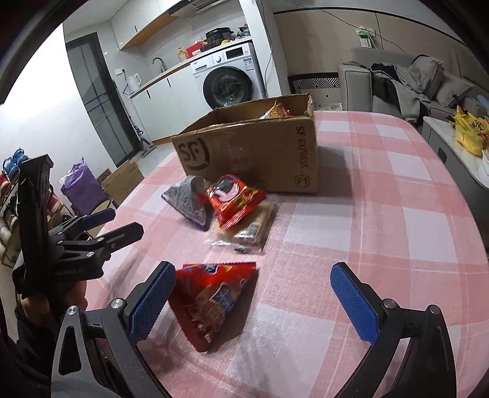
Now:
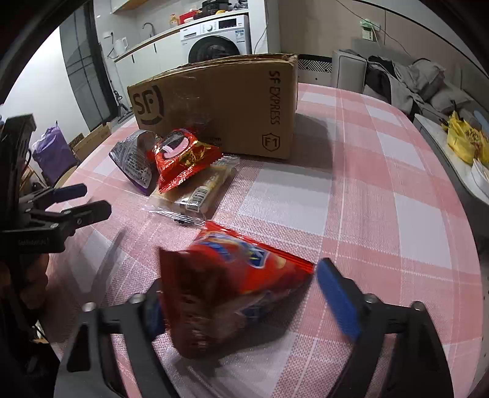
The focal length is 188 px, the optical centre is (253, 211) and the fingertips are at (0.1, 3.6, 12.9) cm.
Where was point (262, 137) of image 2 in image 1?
[295, 177]
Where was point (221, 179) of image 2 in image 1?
[267, 214]
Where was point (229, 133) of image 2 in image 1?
[268, 177]
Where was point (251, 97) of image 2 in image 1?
[283, 149]
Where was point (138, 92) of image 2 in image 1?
[183, 143]
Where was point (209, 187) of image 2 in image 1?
[260, 223]
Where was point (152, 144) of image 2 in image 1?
[203, 188]
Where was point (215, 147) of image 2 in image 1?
[261, 190]
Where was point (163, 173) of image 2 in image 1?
[222, 213]
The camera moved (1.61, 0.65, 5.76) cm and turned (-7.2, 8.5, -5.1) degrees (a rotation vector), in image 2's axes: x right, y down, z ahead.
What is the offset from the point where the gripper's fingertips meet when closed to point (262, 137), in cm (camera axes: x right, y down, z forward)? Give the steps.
In image 1: (295, 177)
Lens distortion: too large to triangulate
Depth ≈ 19.3 cm
Right of the camera ≈ 1.0 cm
Down from the camera ≈ -8.1 cm
Offset = (right, down, depth) - fingertips = (1.0, -8.1, 19.3) - (0.1, 3.6, 12.9) = (0.9, -11.7, 6.4) cm
Between the fingers? no
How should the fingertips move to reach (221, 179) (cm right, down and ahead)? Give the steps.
In image 1: (267, 214)
Lens distortion: small
Without the rotation = (267, 214) rotated by (7.2, -8.5, 5.1) degrees = (240, 190)
Disparity in x = 240 - 221 = 19 px
Pixels from centre = 240 - 253 = -13 px
Depth = (focal length * move right - pixels from centre * move ahead) / disparity = (188 * 1.61 - (-13) * 5.76) / 19 = (302.68 - (-74.88)) / 19 = 377.56 / 19 = 19.9 cm
Right of the camera ≈ -3.5 cm
Down from the camera ≈ -3.5 cm
Offset = (right, down, depth) - fingertips = (-3.5, -3.5, 19.9) - (0.1, 3.6, 12.9) = (-3.6, -7.1, 7.0) cm
Between the fingers? no
